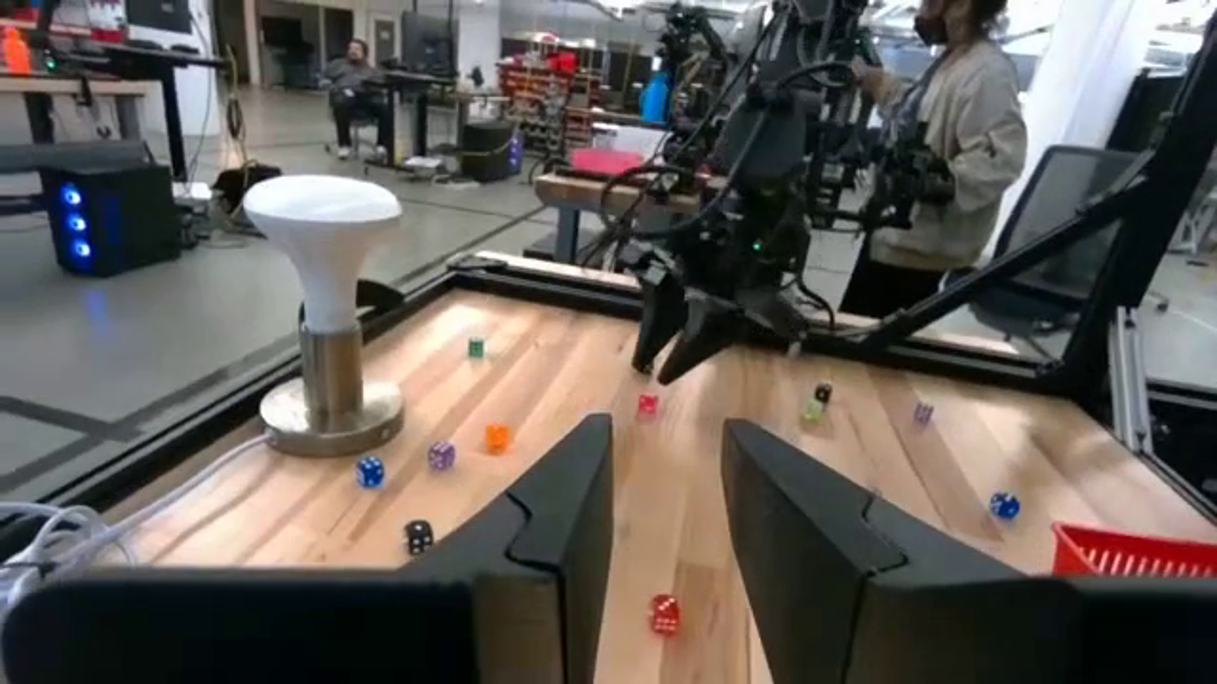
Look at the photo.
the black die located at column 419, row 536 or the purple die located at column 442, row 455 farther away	purple die
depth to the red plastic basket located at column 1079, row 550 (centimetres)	33
